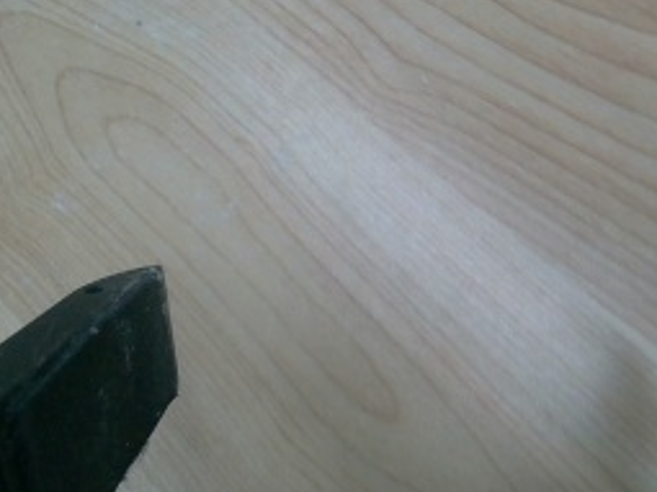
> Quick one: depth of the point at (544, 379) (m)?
Roughly 0.110 m from the viewpoint.
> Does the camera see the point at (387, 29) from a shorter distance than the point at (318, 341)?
nope
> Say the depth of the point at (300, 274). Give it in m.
The point at (300, 274) sits about 0.128 m away.
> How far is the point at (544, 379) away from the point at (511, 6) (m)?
Looks like 0.098 m.
